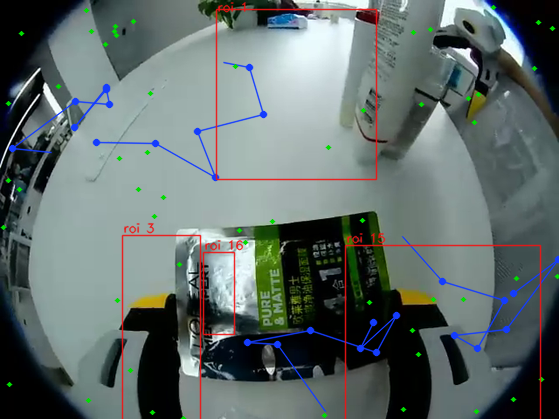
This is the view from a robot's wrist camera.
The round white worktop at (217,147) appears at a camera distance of 17 cm.
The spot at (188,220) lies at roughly 14 cm from the camera.
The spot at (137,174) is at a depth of 17 cm.
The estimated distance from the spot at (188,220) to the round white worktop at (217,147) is 8 cm.
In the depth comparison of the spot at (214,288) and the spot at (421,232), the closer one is the spot at (214,288).
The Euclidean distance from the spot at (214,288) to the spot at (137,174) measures 18 cm.
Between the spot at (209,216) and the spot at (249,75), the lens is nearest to the spot at (209,216).
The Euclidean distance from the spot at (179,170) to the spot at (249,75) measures 20 cm.
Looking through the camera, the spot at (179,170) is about 16 cm away.
